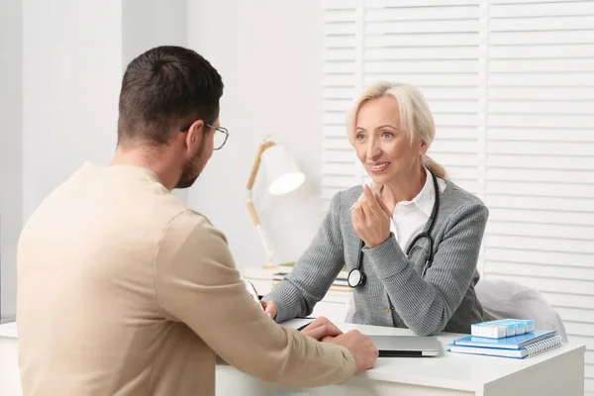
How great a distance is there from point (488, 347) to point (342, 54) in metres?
3.60

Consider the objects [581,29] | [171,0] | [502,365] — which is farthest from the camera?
[171,0]

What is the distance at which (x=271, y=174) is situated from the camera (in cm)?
691

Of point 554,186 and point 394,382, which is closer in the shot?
point 394,382

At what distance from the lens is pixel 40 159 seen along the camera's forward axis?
24.0ft

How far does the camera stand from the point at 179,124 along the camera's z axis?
3.18 meters

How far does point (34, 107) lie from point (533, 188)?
240 cm

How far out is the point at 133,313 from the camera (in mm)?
2932

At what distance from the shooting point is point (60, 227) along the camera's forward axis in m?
3.03

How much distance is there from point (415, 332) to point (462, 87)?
2.82 m

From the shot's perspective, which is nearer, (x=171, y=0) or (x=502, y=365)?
(x=502, y=365)

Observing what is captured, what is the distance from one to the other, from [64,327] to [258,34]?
4519 mm

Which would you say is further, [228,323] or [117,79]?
[117,79]

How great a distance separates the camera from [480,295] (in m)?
4.83

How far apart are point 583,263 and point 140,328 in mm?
3698

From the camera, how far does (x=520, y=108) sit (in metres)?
6.51

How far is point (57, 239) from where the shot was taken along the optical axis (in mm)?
3015

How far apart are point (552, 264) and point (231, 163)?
70.8 inches

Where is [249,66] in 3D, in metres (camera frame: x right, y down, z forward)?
(-0.22, -0.62, 7.42)

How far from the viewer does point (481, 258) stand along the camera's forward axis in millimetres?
6674

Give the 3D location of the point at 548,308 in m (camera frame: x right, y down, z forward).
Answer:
(0.75, 0.33, 4.66)

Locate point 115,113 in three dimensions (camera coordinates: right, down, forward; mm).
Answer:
(-829, -386, 7172)

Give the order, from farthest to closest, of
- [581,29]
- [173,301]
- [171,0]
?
[171,0] > [581,29] > [173,301]
